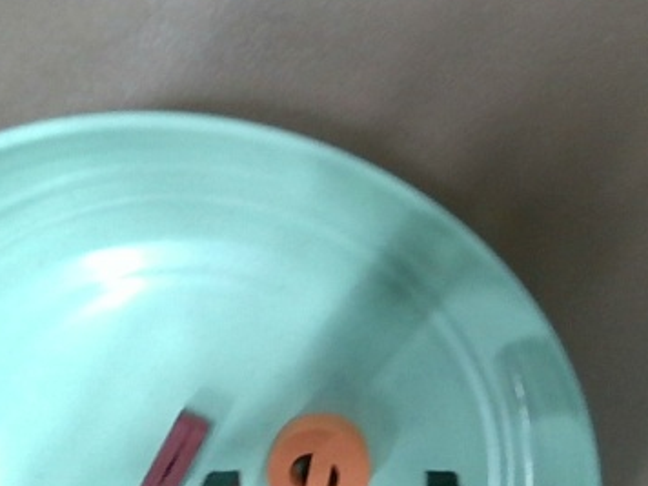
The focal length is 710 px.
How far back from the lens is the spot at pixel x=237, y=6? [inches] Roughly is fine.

6 in or so.

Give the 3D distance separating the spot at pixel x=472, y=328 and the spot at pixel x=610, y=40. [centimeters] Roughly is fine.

Straight line: 7 cm.

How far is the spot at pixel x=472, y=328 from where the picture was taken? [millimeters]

161 mm or so.

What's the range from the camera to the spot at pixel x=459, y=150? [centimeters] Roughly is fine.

17 cm from the camera.

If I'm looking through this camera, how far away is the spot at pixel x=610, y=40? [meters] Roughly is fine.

The depth is 0.16 m.

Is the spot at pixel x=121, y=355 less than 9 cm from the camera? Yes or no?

no

